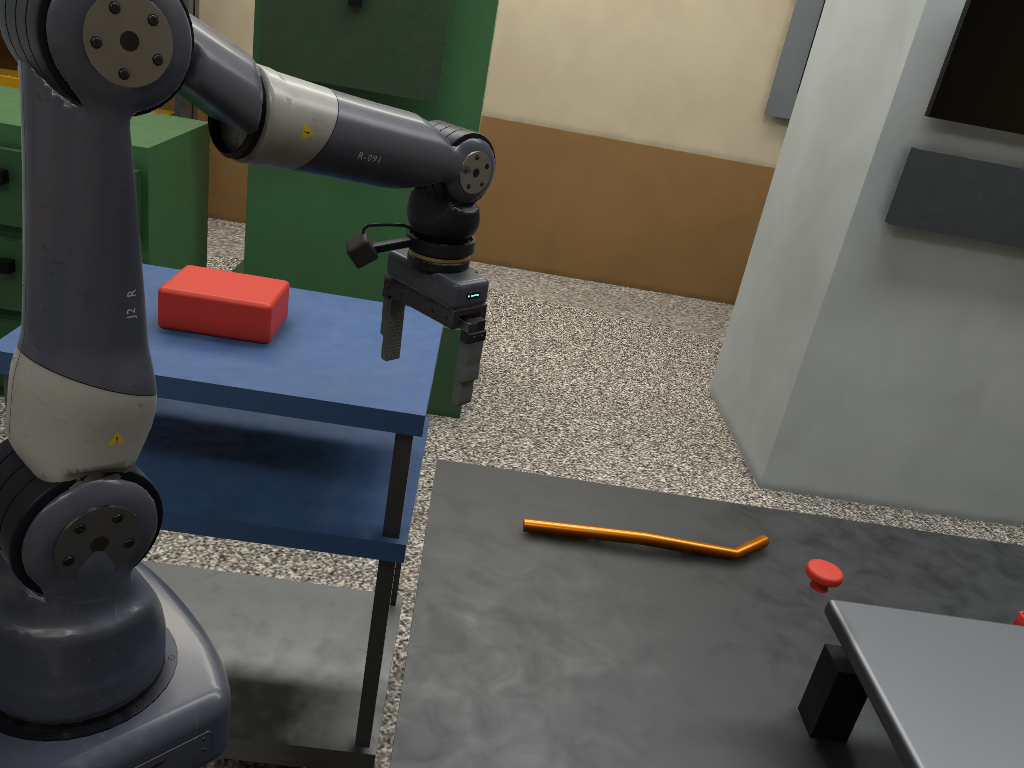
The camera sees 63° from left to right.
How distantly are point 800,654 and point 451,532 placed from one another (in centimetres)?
49.4

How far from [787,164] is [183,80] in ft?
11.024

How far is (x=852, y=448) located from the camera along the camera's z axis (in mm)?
3241

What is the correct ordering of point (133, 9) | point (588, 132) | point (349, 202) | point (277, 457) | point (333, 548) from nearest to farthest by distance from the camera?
point (133, 9) → point (333, 548) → point (277, 457) → point (349, 202) → point (588, 132)

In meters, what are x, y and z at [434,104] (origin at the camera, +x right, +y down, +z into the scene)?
(-0.271, -0.979, 2.943)

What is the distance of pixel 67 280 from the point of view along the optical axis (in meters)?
0.572

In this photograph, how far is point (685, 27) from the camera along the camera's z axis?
4872mm

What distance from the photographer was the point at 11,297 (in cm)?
277.0

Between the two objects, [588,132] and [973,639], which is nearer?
[973,639]

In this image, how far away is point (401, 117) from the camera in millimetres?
728

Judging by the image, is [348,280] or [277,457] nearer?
[277,457]

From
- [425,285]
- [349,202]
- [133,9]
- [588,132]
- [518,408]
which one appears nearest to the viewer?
[133,9]

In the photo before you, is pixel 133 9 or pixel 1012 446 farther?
pixel 1012 446

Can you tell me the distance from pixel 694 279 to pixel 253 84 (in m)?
5.084

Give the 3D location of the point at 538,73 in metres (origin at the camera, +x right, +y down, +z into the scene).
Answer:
(0.157, -1.837, 4.972)

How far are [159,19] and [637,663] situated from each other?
0.842 m

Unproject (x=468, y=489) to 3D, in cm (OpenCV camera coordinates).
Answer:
(-6.8, 16.5, 131.3)

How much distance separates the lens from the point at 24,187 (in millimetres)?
563

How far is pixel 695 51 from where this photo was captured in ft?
16.163

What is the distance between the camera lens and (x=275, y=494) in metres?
1.559

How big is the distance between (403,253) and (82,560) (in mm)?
414

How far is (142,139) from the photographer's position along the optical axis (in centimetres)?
270.5

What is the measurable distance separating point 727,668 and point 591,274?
4.549 metres
